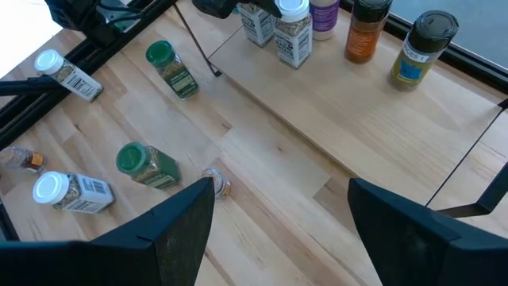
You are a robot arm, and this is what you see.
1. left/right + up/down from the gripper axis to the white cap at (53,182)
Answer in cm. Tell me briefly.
Go 29.7 centimetres to the left and 11.9 centimetres down.
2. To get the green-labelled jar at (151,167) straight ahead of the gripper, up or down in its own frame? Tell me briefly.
You'd move down.
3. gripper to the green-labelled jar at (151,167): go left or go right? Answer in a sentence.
Measured against the claw, the green-labelled jar at (151,167) lies left.
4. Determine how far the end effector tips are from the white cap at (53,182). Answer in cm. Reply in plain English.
Straight-line range from the fingertips to the white cap at (53,182): 38.7 centimetres.
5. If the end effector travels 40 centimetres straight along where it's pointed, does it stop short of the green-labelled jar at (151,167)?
no
